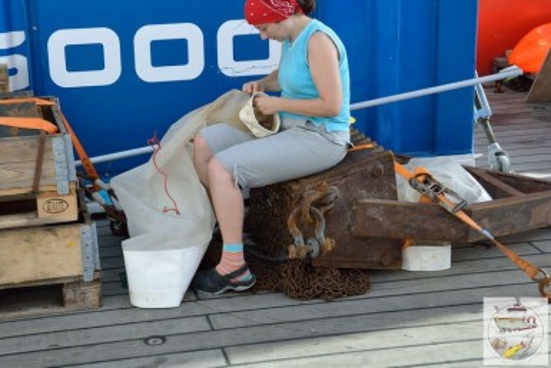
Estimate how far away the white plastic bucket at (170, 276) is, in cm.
330.5
